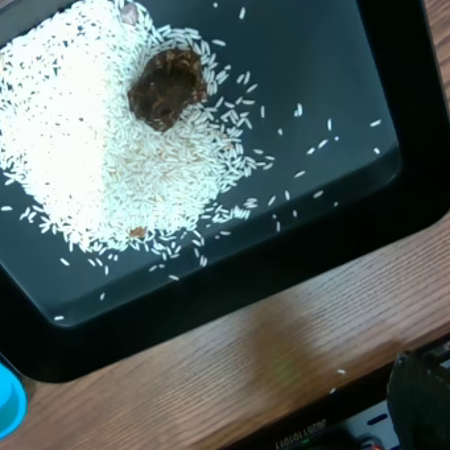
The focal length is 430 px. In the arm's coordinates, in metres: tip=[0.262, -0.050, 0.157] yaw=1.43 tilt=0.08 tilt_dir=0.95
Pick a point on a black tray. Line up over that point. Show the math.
Black tray: pixel (395, 190)
Where the gripper would land: (164, 152)
Gap right in the picture ~ 0.136 m
Gap up in the picture ~ -0.026 m
Picture right, in the arm's axes = (cos(yaw), sin(yaw)) = (cos(1.43), sin(1.43)) = (0.140, 0.990)
Picture up, in the arm's axes = (-sin(yaw), cos(yaw)) = (-0.990, 0.140)
Move = gap right * picture right + gap up * picture up = 0.136 * (0.140, 0.990) + (-0.026) * (-0.990, 0.140) = (0.045, 0.131) m
Target = tip + move = (0.262, -0.050) + (0.045, 0.131) = (0.307, 0.081) m
Length of the move = sqrt(0.045**2 + 0.131**2) = 0.139 m
Lined up before moving (within 0.02 m)? 0.139 >= 0.02, so no
